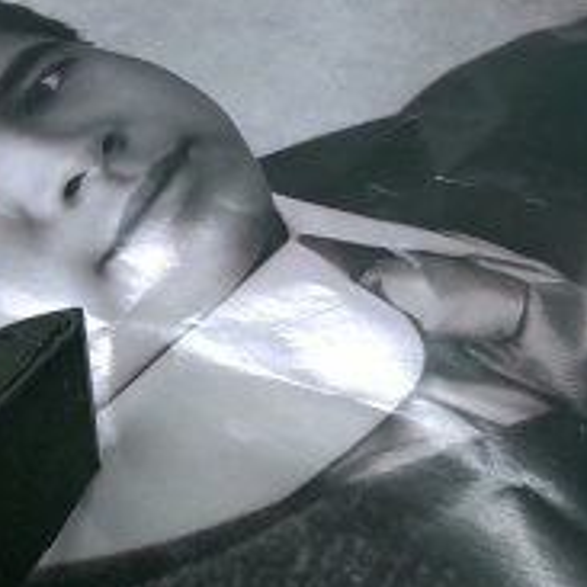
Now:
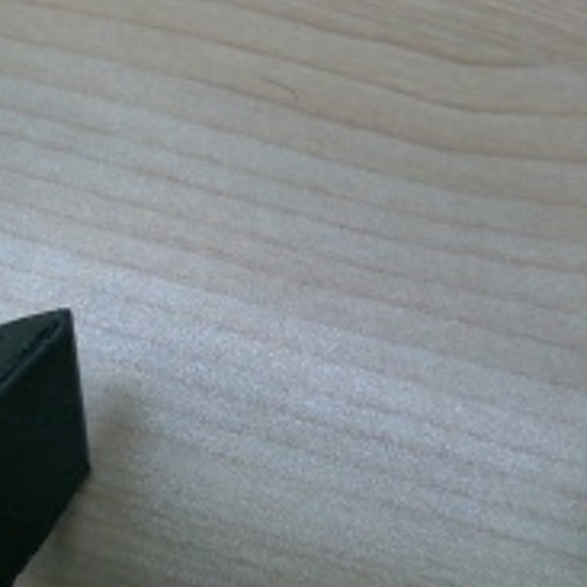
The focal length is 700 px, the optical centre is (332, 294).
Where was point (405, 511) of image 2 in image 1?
out of view
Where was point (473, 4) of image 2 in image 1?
out of view
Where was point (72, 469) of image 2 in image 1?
on the gripper
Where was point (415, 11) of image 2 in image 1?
out of view
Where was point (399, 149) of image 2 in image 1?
out of view
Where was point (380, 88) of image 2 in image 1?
out of view
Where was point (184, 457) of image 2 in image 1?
moved
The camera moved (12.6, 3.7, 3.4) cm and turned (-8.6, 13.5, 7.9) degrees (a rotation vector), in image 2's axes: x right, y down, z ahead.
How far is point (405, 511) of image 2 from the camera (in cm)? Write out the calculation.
In image 1: out of view, so can't triangulate
Depth ≈ 9.5 cm
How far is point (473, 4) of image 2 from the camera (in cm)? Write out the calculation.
In image 1: out of view, so can't triangulate
Depth ≈ 12.8 cm
